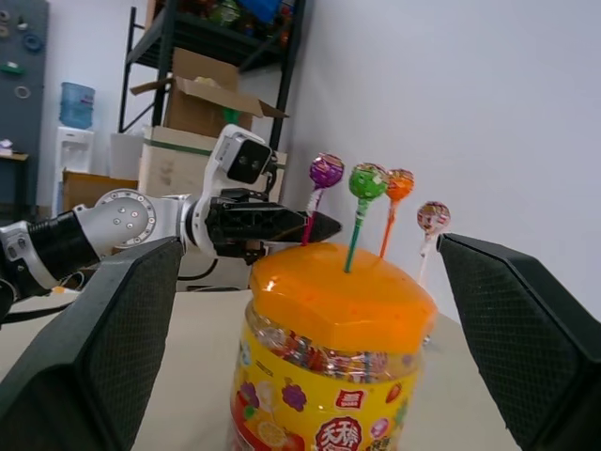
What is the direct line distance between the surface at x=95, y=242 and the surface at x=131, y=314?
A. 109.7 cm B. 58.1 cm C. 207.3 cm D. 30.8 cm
D

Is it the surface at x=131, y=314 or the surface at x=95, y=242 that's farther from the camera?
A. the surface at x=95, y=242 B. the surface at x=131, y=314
A

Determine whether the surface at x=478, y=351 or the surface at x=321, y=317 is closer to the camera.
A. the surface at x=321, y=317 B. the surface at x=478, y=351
B

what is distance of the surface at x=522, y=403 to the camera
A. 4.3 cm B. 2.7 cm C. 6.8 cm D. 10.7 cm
C

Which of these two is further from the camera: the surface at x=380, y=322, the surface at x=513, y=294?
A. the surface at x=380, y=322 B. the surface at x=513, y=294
A

